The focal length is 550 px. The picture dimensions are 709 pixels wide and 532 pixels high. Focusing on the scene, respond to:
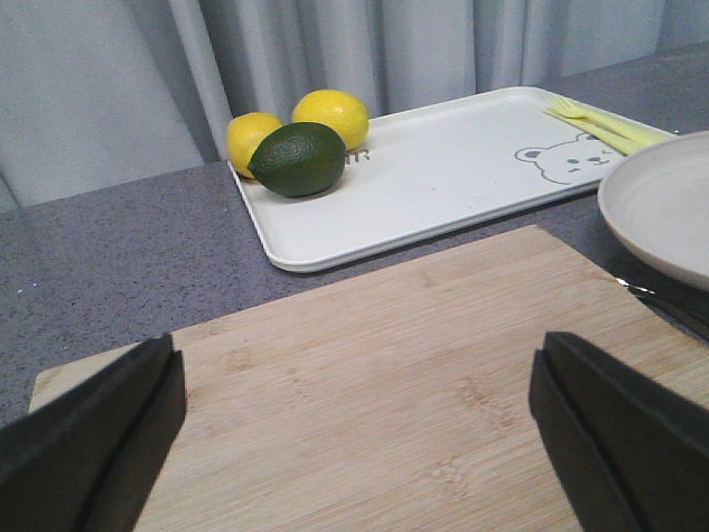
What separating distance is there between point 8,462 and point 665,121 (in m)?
0.63

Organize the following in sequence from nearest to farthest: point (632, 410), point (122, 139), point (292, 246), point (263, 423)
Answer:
point (632, 410) < point (263, 423) < point (292, 246) < point (122, 139)

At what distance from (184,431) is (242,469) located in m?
0.04

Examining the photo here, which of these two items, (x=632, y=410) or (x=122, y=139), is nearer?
(x=632, y=410)

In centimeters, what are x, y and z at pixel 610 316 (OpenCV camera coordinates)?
(13.7, 2.7, 29.7)

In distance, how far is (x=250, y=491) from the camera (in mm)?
235

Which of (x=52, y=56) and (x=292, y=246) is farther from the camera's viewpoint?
(x=52, y=56)

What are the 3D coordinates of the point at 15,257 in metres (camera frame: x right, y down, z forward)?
(-0.292, -0.008, 0.478)

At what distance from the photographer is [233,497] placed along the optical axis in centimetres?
23.3

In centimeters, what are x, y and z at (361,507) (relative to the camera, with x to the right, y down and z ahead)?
(0.3, 9.5, 22.2)

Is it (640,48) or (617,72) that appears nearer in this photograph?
(617,72)

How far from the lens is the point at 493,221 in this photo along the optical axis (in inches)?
16.90

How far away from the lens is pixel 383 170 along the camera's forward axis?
1.732 feet

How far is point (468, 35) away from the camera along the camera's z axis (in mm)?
665

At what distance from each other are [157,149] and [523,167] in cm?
38.0

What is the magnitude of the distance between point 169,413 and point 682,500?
3.14 inches

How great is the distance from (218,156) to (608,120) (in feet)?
1.36

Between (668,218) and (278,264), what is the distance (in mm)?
279

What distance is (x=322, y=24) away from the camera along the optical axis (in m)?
0.61

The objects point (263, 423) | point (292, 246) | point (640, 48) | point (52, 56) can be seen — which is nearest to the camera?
point (263, 423)

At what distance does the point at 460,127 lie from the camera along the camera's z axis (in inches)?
23.73

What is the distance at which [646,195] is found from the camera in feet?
1.32

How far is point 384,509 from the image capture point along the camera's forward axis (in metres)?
0.22
